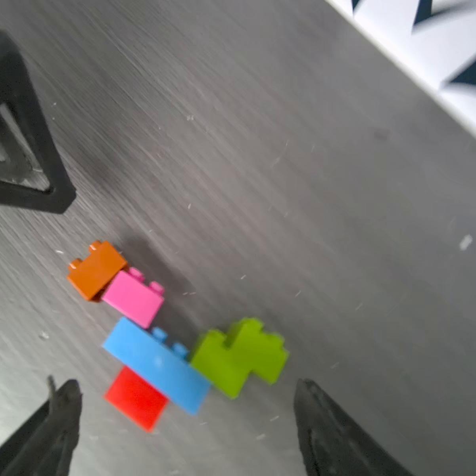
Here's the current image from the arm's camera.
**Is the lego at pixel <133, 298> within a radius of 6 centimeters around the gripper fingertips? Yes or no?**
No.

